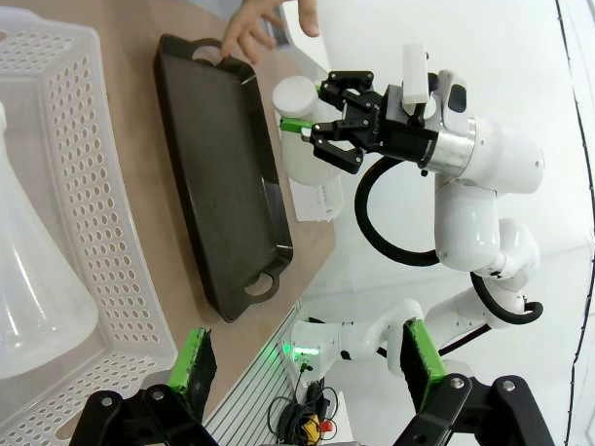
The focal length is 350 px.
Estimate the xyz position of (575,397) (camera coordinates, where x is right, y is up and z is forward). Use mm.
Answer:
(2226, -1383, 1925)

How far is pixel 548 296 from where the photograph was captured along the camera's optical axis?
5.525ft

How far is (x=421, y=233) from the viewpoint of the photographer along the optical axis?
1.674 m

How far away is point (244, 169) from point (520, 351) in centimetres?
214.4

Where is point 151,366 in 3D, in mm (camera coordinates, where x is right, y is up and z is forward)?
(-124, -122, 266)

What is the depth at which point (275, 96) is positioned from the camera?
0.388m

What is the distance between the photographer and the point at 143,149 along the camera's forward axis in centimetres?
37.3

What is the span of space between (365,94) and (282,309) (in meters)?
0.436

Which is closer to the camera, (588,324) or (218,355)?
(218,355)

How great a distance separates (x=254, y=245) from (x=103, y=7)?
432mm

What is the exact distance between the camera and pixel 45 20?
17.1 centimetres

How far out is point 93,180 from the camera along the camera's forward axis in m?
0.248

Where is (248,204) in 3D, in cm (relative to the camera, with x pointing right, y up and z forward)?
(-8.2, 3.2, 59.3)

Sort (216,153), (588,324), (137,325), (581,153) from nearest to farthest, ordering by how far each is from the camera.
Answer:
(137,325) < (216,153) < (581,153) < (588,324)

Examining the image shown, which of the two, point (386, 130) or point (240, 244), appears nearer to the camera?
point (386, 130)

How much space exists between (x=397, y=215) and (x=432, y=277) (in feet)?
1.364

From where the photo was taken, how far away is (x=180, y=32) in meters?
0.456

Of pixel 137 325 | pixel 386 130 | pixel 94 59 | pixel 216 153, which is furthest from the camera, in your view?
pixel 216 153

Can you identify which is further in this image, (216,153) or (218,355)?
(216,153)

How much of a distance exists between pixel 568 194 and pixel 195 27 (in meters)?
1.893

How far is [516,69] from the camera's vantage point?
52.66 inches

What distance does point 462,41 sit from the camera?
1.355m

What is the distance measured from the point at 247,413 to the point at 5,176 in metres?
0.797
